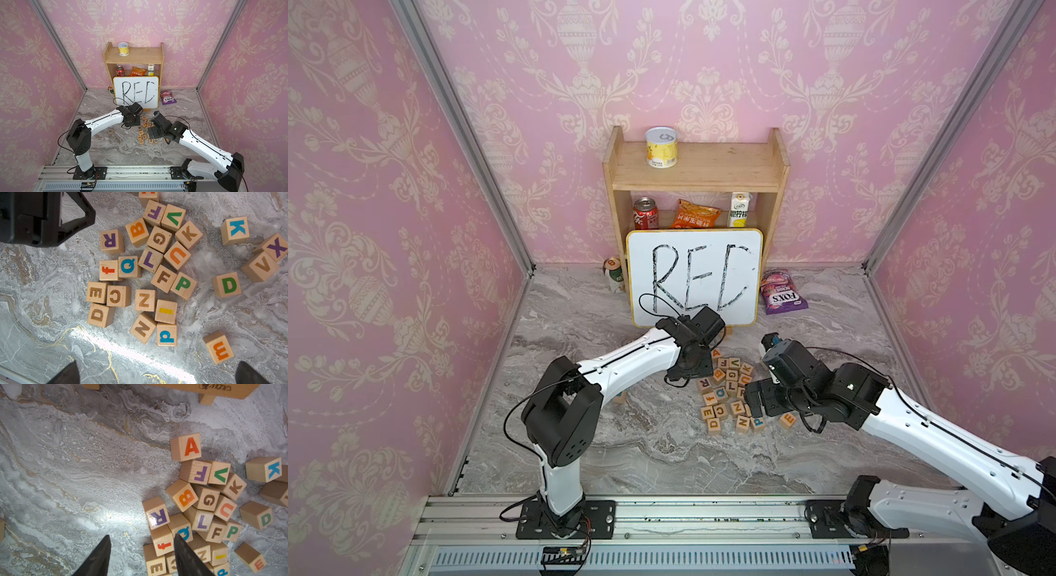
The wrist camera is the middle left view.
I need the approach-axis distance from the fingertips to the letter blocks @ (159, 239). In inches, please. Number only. 7.0
